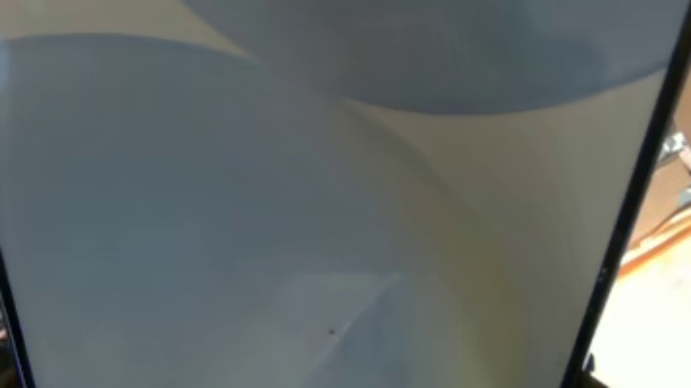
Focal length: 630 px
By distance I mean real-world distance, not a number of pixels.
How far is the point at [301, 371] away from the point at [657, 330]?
approximately 1252 millimeters
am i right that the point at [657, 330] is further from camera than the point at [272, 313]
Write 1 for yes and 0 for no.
1
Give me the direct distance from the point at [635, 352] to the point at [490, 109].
approximately 1268 millimeters
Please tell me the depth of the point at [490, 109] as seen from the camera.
approximately 66 millimeters
